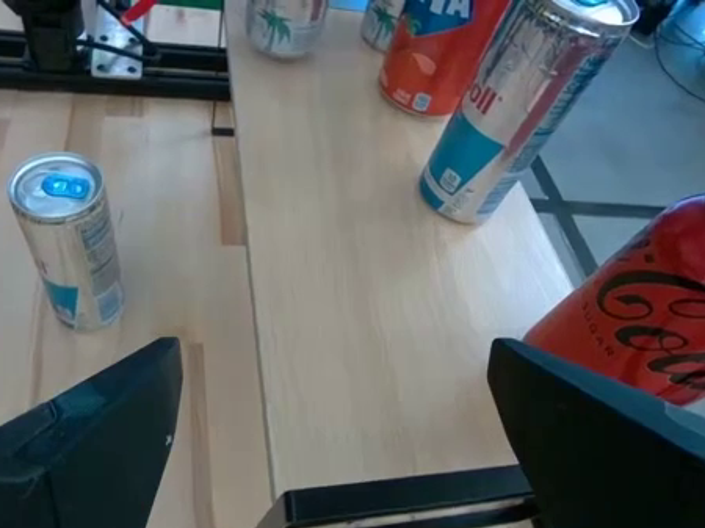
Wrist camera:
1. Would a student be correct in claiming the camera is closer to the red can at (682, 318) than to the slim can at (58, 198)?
Yes.
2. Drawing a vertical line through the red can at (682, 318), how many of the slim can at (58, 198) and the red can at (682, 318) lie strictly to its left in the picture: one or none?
One.
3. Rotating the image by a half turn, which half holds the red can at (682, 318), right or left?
Left.
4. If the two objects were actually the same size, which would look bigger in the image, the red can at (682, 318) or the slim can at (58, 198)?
The red can.
